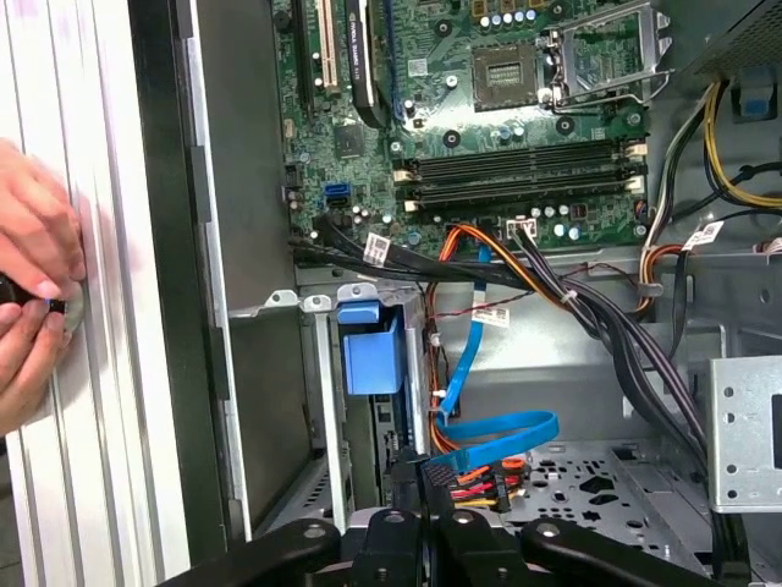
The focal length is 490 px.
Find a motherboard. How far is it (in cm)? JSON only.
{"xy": [430, 113], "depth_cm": 33.7}
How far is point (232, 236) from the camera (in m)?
0.244
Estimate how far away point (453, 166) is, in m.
0.331
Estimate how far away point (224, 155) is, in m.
0.239
